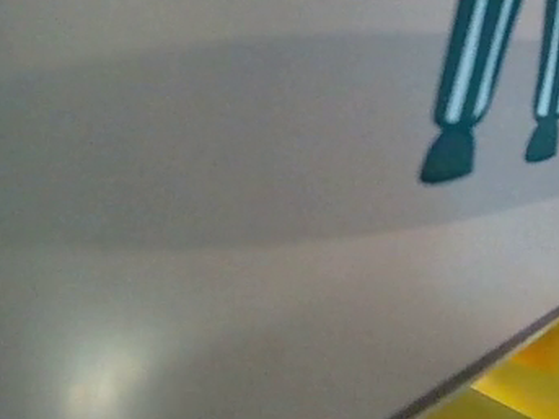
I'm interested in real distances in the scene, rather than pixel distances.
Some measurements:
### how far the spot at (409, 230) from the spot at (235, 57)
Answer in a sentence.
The distance of the spot at (409, 230) from the spot at (235, 57) is about 26 millimeters.

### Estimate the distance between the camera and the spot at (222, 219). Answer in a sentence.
Measured from the camera, the spot at (222, 219) is 47 millimeters away.

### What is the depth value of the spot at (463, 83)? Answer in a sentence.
In this image, the depth of the spot at (463, 83) is roughly 62 millimeters.

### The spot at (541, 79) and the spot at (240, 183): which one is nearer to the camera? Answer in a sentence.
Between the spot at (541, 79) and the spot at (240, 183), the one more in the foreground is the spot at (240, 183).

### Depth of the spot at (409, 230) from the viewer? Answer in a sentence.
The spot at (409, 230) has a depth from the camera of 61 millimeters.

